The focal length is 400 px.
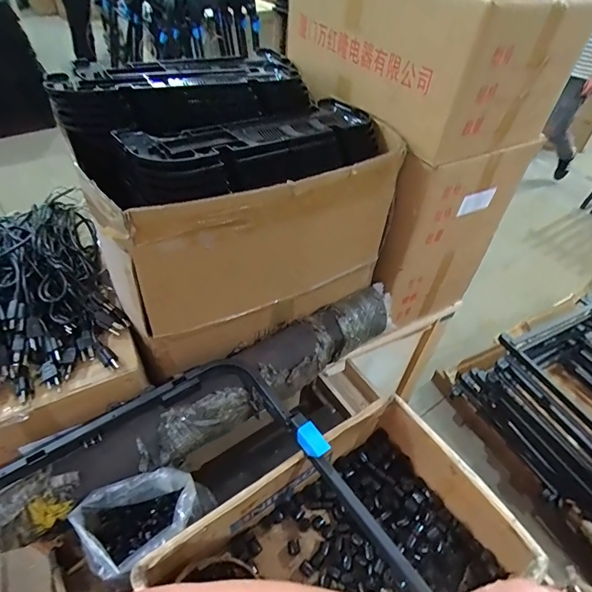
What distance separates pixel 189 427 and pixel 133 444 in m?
0.095

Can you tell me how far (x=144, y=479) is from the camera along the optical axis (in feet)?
2.184

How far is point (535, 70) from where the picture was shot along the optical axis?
0.713m

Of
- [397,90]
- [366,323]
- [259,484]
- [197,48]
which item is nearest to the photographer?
[259,484]

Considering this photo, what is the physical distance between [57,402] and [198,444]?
0.796 ft

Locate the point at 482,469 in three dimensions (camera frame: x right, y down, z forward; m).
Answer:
(0.721, 0.671, 1.556)

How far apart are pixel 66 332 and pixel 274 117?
0.549 m

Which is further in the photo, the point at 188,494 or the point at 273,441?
the point at 273,441

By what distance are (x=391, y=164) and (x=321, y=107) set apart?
0.762ft

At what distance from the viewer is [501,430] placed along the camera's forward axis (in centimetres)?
156.8

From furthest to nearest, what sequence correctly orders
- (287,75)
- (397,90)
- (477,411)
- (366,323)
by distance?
(477,411) → (366,323) → (287,75) → (397,90)

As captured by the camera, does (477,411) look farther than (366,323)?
Yes

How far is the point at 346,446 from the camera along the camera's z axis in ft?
2.622

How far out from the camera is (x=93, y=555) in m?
0.604

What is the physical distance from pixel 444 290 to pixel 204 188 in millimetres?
753

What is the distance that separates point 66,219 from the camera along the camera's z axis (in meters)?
0.938

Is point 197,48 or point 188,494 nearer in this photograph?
point 188,494

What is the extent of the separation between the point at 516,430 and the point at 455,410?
0.861 feet

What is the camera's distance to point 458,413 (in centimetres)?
170.6

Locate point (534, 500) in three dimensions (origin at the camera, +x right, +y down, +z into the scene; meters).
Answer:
(0.874, 0.749, 1.476)

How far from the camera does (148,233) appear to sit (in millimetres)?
574

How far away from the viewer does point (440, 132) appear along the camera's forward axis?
27.95 inches

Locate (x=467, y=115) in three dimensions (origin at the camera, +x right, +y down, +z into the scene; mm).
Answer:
(298, -313, 699)
